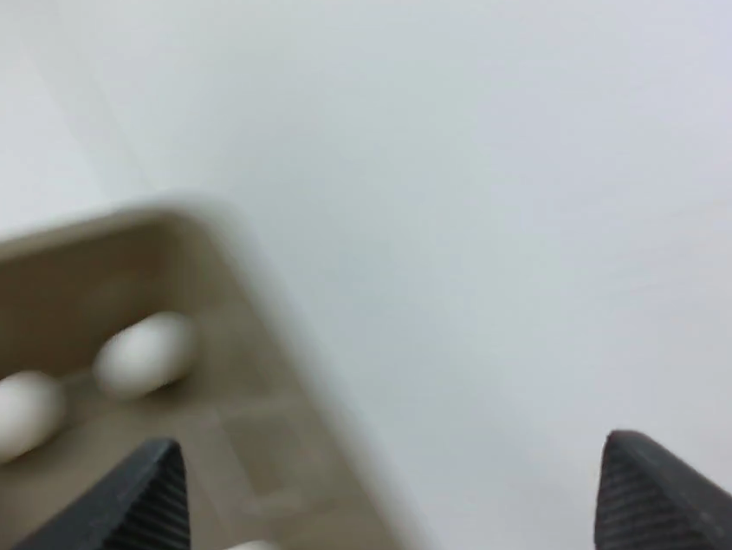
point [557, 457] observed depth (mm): 406
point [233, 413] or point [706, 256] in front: point [706, 256]
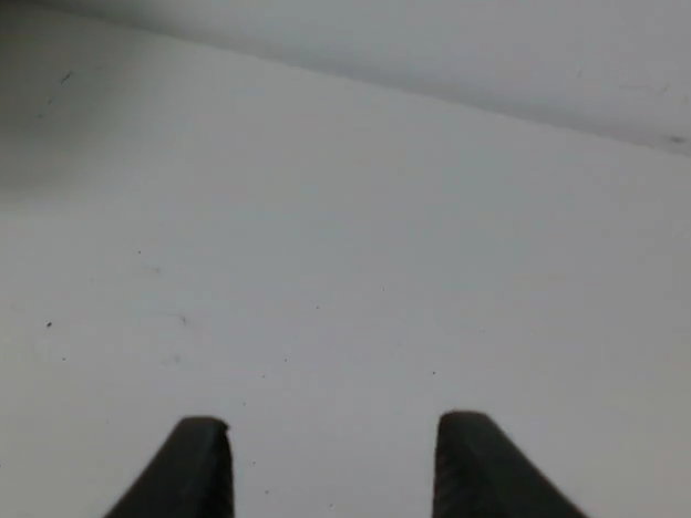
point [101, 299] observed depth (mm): 380
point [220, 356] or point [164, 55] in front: point [220, 356]
